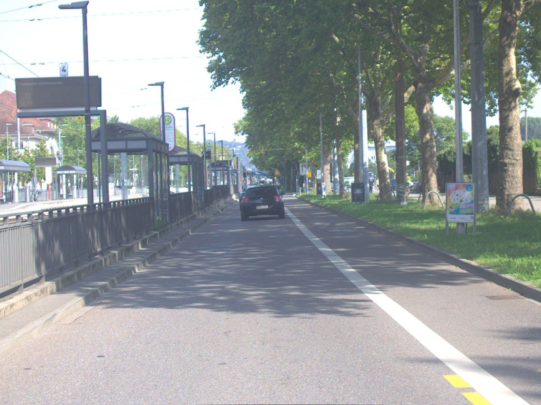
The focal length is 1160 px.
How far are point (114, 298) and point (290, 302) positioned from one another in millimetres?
2637

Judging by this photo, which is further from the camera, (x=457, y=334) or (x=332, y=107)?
(x=332, y=107)

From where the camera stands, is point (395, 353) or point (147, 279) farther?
point (147, 279)

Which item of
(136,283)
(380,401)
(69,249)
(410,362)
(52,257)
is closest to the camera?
(380,401)

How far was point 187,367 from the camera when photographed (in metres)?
9.78

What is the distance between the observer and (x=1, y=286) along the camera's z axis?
12522mm

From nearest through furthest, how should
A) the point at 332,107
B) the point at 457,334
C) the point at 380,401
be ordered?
1. the point at 380,401
2. the point at 457,334
3. the point at 332,107

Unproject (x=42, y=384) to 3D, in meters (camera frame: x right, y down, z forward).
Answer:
(-1.76, 1.40, 8.97)

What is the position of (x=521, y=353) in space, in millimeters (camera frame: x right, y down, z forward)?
(2212, 1324, 10193)

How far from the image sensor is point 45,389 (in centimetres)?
874

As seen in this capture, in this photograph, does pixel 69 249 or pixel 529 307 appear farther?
pixel 69 249

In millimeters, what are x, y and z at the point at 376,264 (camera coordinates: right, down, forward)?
(1913, 1114, 20952)

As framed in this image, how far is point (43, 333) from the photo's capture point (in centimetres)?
1153

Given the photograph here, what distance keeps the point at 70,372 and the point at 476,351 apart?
3625 millimetres

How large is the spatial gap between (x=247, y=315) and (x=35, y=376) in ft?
14.6

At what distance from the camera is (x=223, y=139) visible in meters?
74.1

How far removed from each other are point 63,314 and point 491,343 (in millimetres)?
4955

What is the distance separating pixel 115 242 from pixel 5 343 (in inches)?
433

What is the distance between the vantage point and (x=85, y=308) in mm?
14070

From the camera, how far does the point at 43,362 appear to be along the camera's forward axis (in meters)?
10.1

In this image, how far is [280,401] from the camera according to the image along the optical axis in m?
8.22

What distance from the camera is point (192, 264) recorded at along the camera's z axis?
22.9 m

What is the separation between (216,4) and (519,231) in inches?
887
